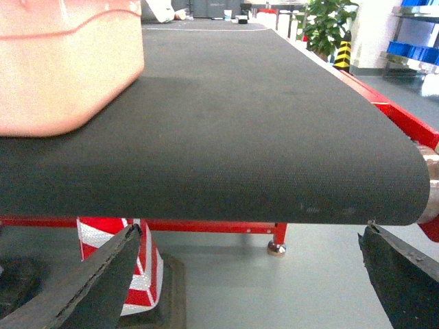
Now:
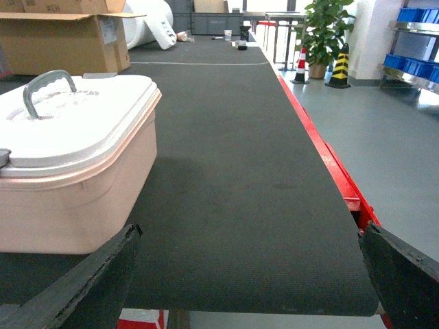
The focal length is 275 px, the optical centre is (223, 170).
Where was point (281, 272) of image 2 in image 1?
[299, 159]
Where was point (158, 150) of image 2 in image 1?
[147, 74]
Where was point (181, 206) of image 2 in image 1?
[169, 106]
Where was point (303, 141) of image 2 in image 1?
[314, 69]
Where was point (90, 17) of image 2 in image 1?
out of view
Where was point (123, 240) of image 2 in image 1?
on the gripper
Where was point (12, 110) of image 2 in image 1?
out of view
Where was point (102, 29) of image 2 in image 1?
out of view
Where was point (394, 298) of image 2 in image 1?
on the gripper
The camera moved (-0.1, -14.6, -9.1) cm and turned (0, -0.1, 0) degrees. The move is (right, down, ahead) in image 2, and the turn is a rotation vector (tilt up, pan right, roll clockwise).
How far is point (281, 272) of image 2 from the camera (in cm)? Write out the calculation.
In image 1: (299, 159)
Lens distortion: small
Corrected for the turn = (299, 159) rotated by (0, 0.1, 0) degrees = (300, 159)
Disparity in y = 159 - 272 = -113 px
Pixels from centre = 159 - 170 = -11 px
Depth = (focal length · move down - pixels from centre · move ahead) / disparity = (275 · (-14.6) - (-11) · (-9.1)) / (-113) = (-4015 - 100.1) / (-113) = -4115.1 / (-113) = 36.4 cm
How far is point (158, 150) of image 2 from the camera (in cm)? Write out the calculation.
In image 1: (147, 74)
Lens distortion: small
Corrected for the turn = (147, 74) rotated by (0, 0.1, 0) degrees = (148, 74)
Disparity in y = 74 - 150 = -76 px
Pixels from centre = 74 - 170 = -96 px
Depth = (focal length · move down - pixels from centre · move ahead) / disparity = (275 · (-14.6) - (-96) · (-9.1)) / (-76) = (-4015 - 873.6) / (-76) = -4888.6 / (-76) = 64.3 cm
